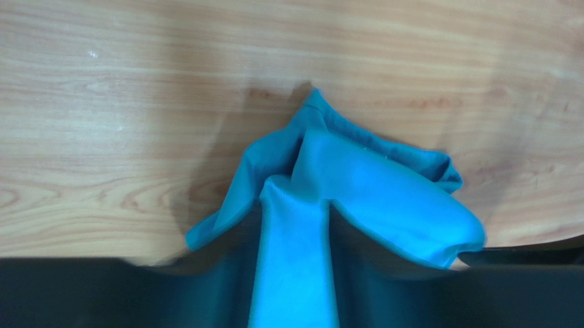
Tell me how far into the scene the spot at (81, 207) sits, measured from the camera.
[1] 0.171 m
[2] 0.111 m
[1]
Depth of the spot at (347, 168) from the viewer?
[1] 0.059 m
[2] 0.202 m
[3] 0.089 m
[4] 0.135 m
[2]
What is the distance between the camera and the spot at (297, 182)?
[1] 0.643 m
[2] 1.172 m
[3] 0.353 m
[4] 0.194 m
[4]
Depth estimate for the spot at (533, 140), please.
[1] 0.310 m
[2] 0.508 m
[1]
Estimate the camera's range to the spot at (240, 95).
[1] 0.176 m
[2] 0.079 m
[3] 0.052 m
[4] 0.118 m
[1]
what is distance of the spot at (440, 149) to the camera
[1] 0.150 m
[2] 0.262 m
[2]
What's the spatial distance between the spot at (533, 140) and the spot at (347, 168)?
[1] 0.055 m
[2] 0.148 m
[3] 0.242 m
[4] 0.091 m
[3]
